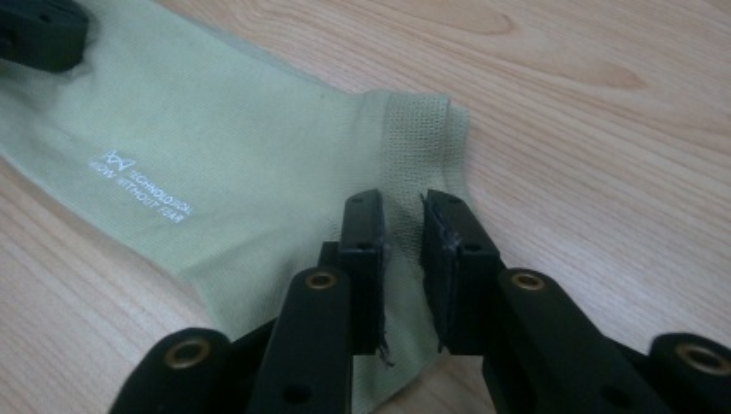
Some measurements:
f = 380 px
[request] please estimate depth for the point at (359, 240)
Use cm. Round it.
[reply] about 8cm
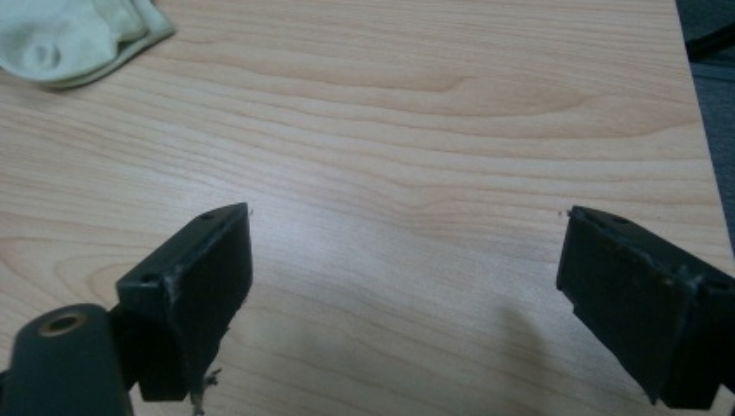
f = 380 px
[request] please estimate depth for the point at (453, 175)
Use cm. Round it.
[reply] about 14cm
